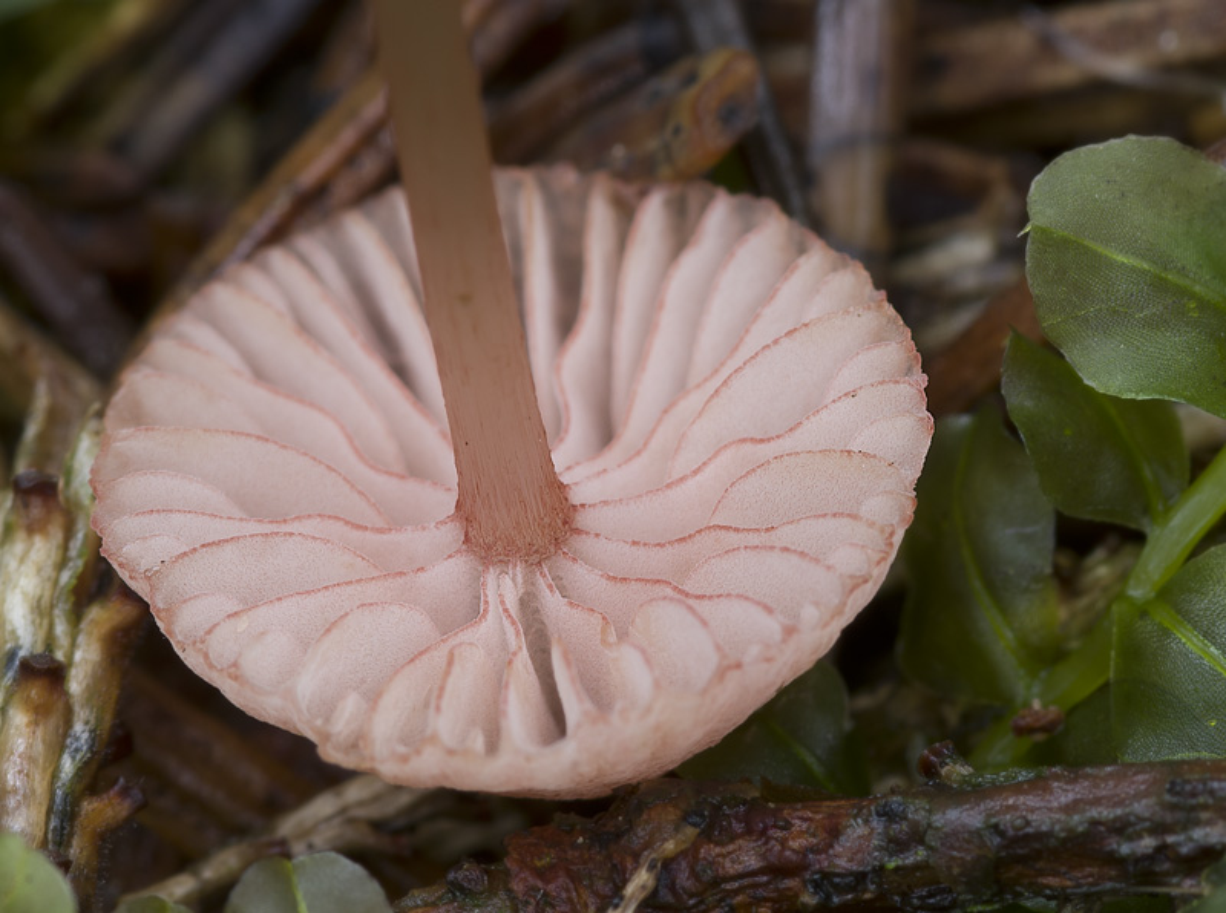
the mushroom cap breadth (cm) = 1.4
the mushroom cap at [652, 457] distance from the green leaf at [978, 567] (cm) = 0.6
